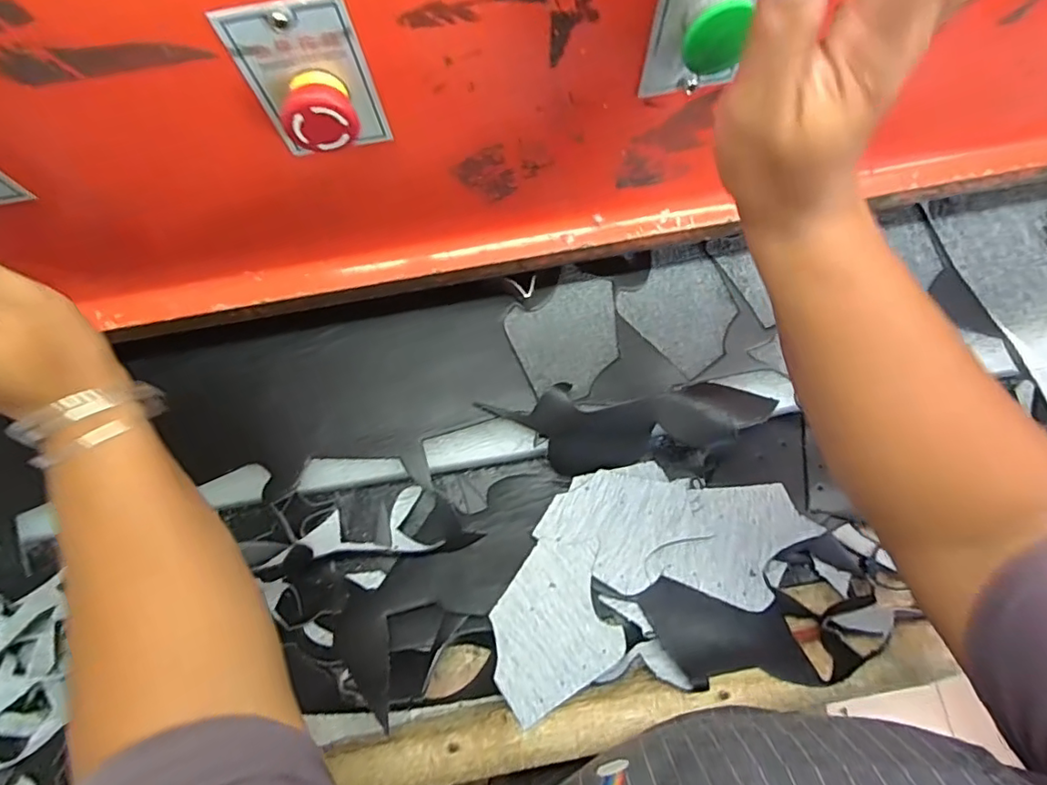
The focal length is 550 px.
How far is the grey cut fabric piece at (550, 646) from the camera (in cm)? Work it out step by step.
Opposite edges: (509, 707), (621, 626)
Real span ~ 10.9 cm
Span in the image = sqrt((621 - 509)**2 + (707 - 626)**2) = 138 px
Depth = focal length * real span / span in the image = 550 * 10.9 / 138 = 43.4 cm
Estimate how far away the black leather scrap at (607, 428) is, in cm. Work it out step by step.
Opposite edges: (475, 403), (776, 405)
Real span ~ 26.7 cm
Span in the image = sqrt((776 - 475)**2 + (405 - 403)**2) = 301 px
Depth = focal length * real span / span in the image = 550 * 26.7 / 301 = 48.8 cm
